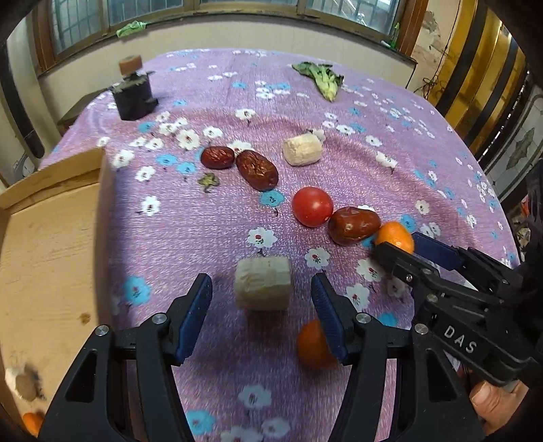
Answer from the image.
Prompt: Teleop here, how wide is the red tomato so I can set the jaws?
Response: 3.1 cm

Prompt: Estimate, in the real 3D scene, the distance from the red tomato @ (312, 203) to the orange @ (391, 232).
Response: 6.7 cm

